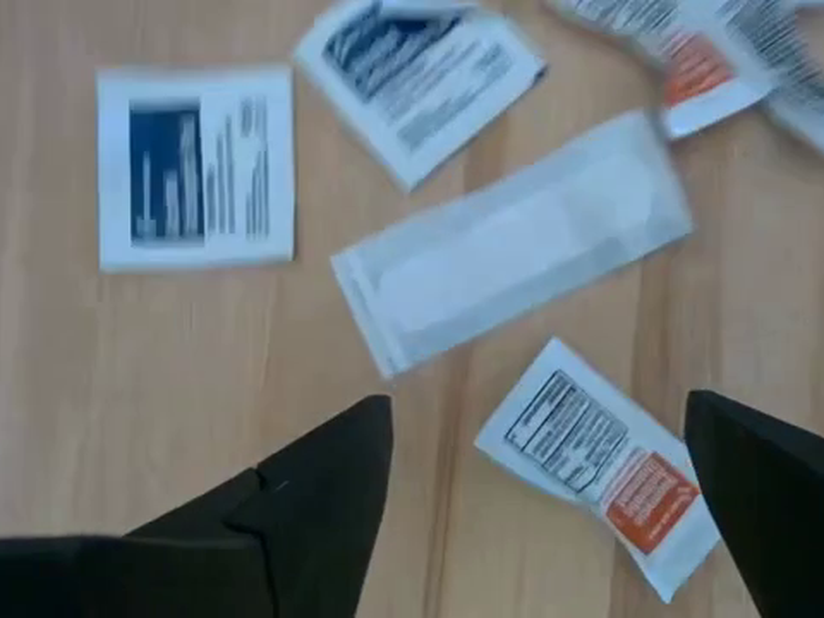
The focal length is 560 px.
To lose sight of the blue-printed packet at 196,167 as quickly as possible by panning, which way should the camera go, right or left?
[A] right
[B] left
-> A
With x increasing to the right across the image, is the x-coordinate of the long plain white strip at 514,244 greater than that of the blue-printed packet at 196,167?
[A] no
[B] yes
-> B
